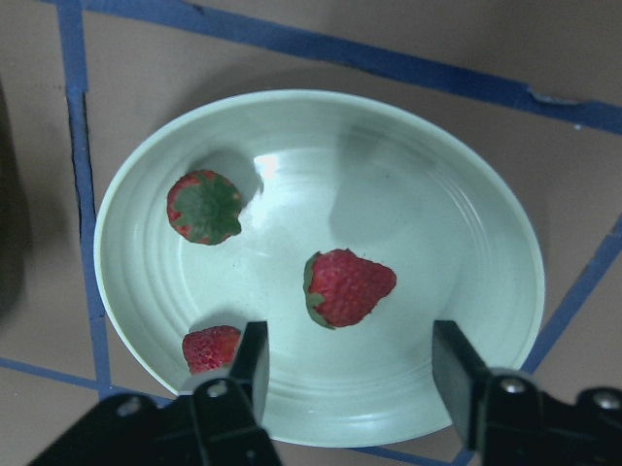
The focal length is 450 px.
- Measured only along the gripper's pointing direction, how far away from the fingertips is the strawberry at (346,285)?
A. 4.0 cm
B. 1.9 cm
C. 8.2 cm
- A
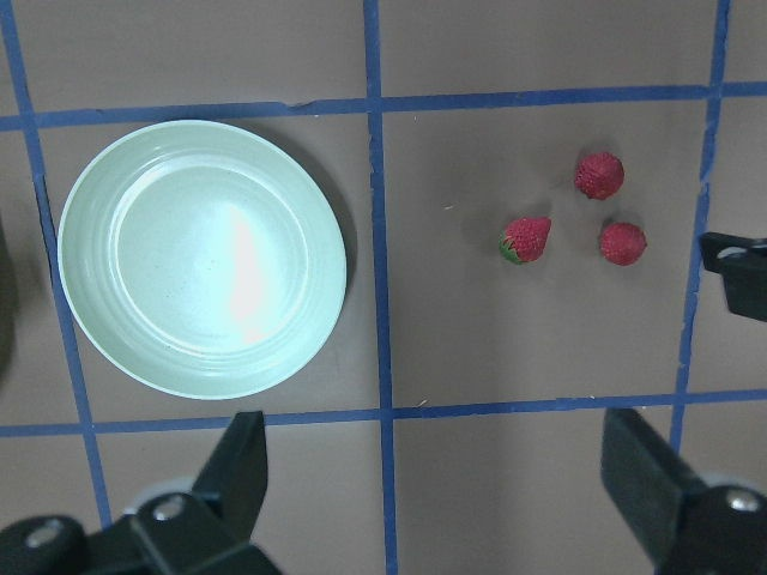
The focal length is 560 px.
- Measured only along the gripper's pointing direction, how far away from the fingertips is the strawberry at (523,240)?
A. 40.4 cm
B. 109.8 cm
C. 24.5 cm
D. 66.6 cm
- C
